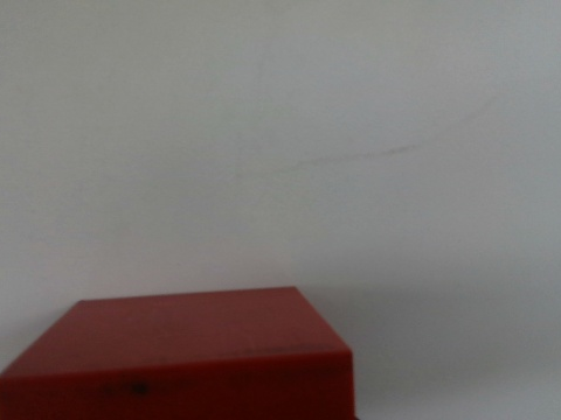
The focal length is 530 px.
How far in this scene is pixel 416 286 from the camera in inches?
5.09

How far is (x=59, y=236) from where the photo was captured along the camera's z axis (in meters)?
0.125

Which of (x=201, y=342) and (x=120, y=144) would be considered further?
(x=120, y=144)

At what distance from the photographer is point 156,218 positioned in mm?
125

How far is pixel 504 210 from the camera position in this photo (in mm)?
126

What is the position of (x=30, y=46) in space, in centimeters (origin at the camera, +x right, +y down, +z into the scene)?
(-5.7, -3.8, 12.0)

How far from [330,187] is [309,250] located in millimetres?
16

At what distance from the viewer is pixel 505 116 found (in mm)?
123

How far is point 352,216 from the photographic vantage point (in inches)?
4.97

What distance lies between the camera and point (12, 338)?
12.9 cm

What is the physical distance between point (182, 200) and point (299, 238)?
0.096 ft

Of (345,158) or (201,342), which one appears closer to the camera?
(201,342)

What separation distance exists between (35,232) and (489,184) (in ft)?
0.352

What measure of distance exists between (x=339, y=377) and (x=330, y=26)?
0.076 metres

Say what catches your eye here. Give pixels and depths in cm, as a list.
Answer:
- small matte red cube [177,356]: 8.7 cm

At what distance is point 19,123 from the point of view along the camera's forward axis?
122mm

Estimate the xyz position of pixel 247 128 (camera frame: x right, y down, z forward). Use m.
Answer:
(-0.008, -0.019, 0.122)
